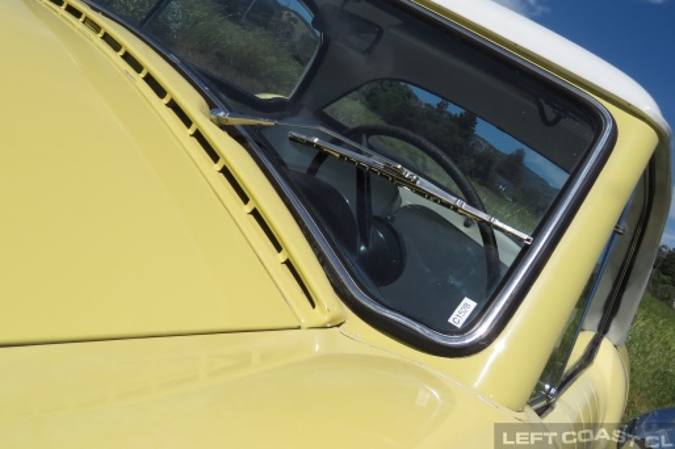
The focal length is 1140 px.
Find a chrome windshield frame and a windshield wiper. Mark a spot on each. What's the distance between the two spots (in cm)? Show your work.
Chrome windshield frame: at (305, 217), depth ≈ 165.2 cm
Windshield wiper: at (377, 170), depth ≈ 171.5 cm
Difference across the image ≈ 12.6 cm
Depth difference = 171.5 − 165.2 = 6.3 cm
Total distance = √(difference across the image² + depth difference²) = √(12.6² + 6.3²) = 14.1 cm
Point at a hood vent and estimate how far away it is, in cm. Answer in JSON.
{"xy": [183, 121], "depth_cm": 171.0}
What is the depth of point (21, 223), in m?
1.285
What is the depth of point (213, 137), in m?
1.679
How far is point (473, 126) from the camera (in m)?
1.934
